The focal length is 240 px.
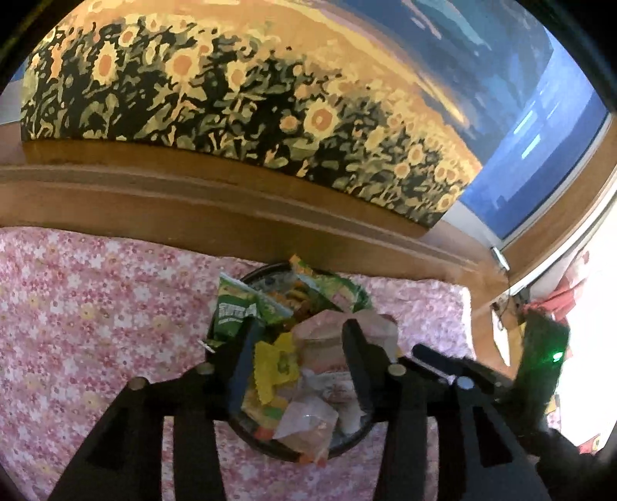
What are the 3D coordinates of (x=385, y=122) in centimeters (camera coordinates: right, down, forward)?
(7.3, -11.8, 16.4)

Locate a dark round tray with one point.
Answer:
(270, 447)

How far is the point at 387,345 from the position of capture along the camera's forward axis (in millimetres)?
127

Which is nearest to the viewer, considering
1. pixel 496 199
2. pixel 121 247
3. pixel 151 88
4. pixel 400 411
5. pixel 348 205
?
pixel 400 411

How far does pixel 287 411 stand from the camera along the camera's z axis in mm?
122

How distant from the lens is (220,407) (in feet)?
0.204

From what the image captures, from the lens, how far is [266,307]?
0.157m

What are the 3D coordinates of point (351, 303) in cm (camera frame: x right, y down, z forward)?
(3.8, 3.1, 16.8)

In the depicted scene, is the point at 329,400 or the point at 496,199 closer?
the point at 329,400

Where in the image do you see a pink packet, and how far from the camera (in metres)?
[331, 339], 0.142 metres

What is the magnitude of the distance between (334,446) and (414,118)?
287mm

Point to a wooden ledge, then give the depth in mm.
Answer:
[193, 200], 144 mm

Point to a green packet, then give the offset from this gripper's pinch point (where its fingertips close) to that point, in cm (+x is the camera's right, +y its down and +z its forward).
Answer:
[235, 312], offset (-4.1, -0.2, 1.5)

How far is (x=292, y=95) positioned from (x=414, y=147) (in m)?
0.125

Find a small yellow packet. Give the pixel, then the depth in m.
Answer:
(275, 364), 0.136 m

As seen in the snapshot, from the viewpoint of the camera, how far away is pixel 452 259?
0.983 ft

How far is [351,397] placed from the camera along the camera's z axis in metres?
0.140

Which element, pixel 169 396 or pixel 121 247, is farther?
pixel 121 247

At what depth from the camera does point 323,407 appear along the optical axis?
0.423 feet

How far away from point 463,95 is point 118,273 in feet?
1.109

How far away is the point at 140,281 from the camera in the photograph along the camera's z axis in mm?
150

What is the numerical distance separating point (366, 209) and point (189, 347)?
0.664ft
